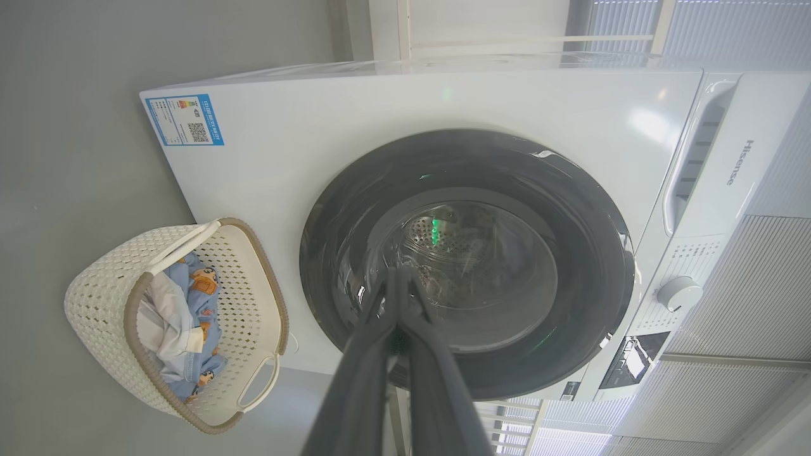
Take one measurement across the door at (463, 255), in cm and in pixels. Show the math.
Real size ~ 43.5 cm
Opposite edges: (315, 202), (618, 312)
Size in the image = sqrt((618 - 315)**2 + (312 - 202)**2) = 322 px
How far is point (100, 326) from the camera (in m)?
0.322
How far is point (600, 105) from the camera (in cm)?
32.9
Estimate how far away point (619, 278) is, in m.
0.401
